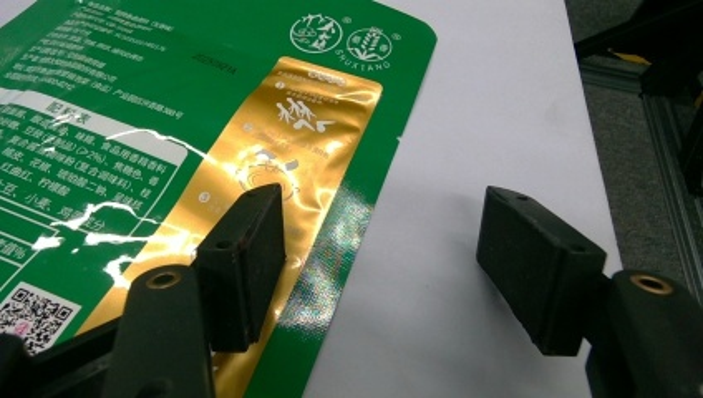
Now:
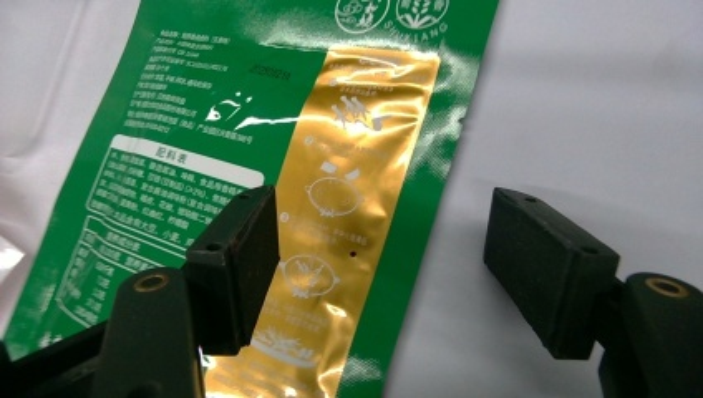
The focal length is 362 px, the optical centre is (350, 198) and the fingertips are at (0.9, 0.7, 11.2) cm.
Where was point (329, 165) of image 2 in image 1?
[267, 152]
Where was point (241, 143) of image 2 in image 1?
[167, 116]
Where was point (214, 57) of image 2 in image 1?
[151, 37]
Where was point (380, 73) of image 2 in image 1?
[327, 88]
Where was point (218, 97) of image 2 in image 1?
[147, 70]
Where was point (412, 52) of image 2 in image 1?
[358, 77]
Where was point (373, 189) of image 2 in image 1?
[311, 182]
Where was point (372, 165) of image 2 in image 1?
[312, 160]
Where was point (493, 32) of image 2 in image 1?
[425, 76]
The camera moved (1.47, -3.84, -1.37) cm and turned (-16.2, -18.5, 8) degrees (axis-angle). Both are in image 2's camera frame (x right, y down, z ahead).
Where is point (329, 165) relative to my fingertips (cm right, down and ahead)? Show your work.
In image 1: (267, 152)
Lens distortion: small
Corrected for the turn = (267, 152) rotated by (16.2, 18.5, -8) degrees = (371, 48)
Parallax in y = 48 − 165 = -117 px
Pixels from centre = 48 − 198 = -150 px
Depth = (focal length × move down − pixels from centre × move ahead) / parallax = (362 × (-3.84) − (-150) × (-1.37)) / (-117) = (-1390.08 − 205.5) / (-117) = -1595.58 / (-117) = 13.6 cm
Right of the camera = (x − centre x) × depth / focal length = (329 − 350) × 13.6 / 362 = -0.8 cm
Down from the camera = (y − centre y) × depth / focal length = (165 − 198) × 13.6 / 362 = -1.2 cm
Offset = (right, down, depth) − fingertips = (-0.8, -1.2, 13.6) − (0.9, 0.7, 11.2) = (-1.7, -1.9, 2.4) cm
If I closed now, would that point be between the fingertips? no
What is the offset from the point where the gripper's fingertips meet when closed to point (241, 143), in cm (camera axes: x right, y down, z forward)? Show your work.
In image 1: (167, 116)
Lens distortion: small
Corrected for the turn = (167, 116) rotated by (16.2, 18.5, -8) degrees = (271, 33)
Parallax in y = 33 − 143 = -110 px
Pixels from centre = 33 − 198 = -165 px
Depth = (focal length × move down − pixels from centre × move ahead) / parallax = (362 × (-3.84) − (-165) × (-1.37)) / (-110) = (-1390.08 − 226.05) / (-110) = -1616.13 / (-110) = 14.7 cm
Right of the camera = (x − centre x) × depth / focal length = (241 − 350) × 14.7 / 362 = -4.4 cm
Down from the camera = (y − centre y) × depth / focal length = (143 − 198) × 14.7 / 362 = -2.2 cm
Offset = (right, down, depth) − fingertips = (-4.4, -2.2, 14.7) − (0.9, 0.7, 11.2) = (-5.3, -2.9, 3.5) cm
If I closed now, would that point be between the fingertips? no
